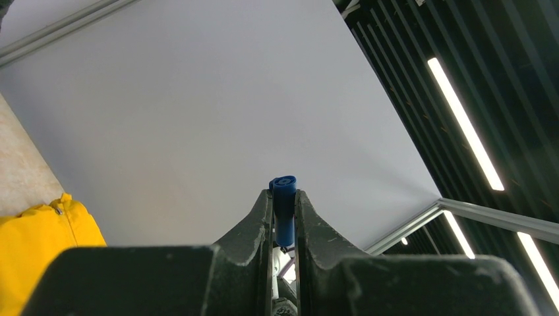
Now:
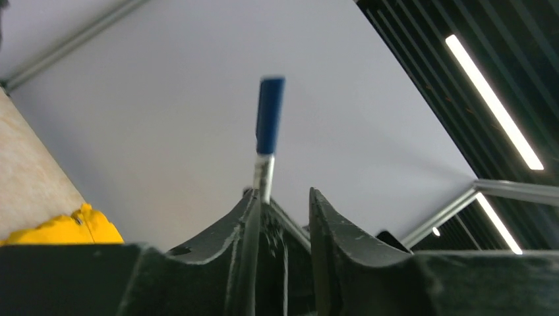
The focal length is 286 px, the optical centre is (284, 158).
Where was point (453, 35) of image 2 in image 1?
[435, 59]
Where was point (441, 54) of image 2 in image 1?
[422, 74]
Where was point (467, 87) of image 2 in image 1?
[444, 107]
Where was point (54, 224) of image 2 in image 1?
[35, 213]
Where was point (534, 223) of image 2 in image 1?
[492, 239]
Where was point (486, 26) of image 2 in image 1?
[464, 53]
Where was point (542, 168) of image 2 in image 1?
[502, 188]
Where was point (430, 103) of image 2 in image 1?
[408, 118]
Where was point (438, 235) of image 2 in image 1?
[405, 244]
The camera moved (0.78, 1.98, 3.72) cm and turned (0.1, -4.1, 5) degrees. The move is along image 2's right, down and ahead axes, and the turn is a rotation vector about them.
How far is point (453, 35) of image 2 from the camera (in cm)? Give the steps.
In image 1: (435, 59)
Lens distortion: small
With the camera's turn undone = (435, 59) rotated by (-0.1, 4.1, -5) degrees = (452, 41)
Parallax in y = 41 - 35 = 6 px, too small to triangulate
Estimated depth: about 204.4 cm
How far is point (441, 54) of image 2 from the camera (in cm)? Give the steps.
In image 1: (422, 74)
Lens distortion: small
With the camera's turn undone = (422, 74) rotated by (-0.1, 4.1, -5) degrees = (440, 58)
Parallax in y = 58 - 54 = 4 px, too small to triangulate
Estimated depth: about 232.3 cm
